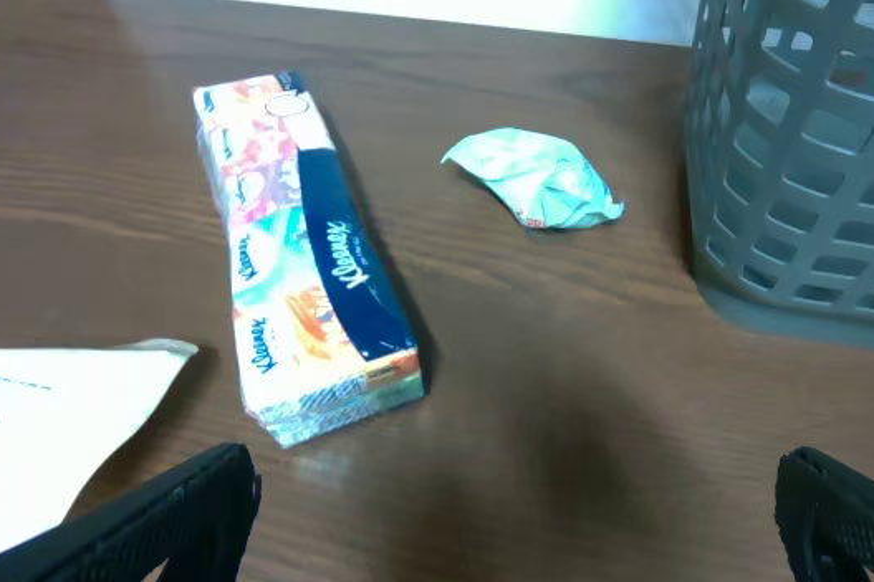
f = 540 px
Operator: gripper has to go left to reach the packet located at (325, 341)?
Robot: Yes.
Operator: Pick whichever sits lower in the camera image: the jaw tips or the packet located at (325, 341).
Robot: The jaw tips are lower in the camera image.
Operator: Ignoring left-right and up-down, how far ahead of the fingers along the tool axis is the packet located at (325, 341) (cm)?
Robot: Estimated 13.0 cm.
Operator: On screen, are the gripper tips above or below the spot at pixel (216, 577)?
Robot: The gripper tips appear above the spot at pixel (216, 577) in the photo.
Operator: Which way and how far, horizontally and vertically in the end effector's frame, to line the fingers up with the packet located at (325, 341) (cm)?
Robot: You'd move 8.3 cm to the left and 5.4 cm down.
